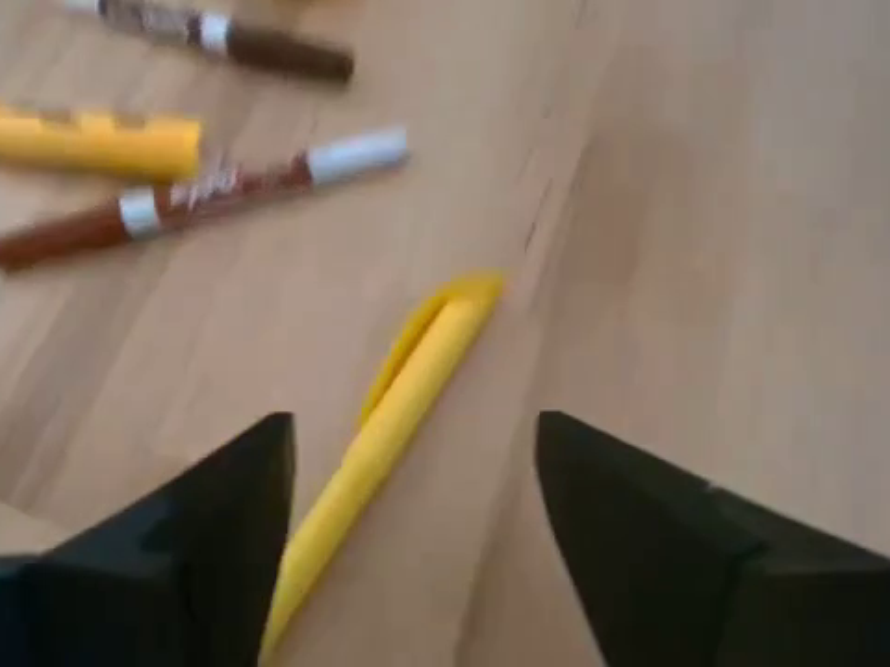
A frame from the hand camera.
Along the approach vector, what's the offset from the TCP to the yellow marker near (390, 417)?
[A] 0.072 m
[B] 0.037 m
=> [B] 0.037 m
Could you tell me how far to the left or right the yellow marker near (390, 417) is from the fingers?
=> Left: 0.004 m
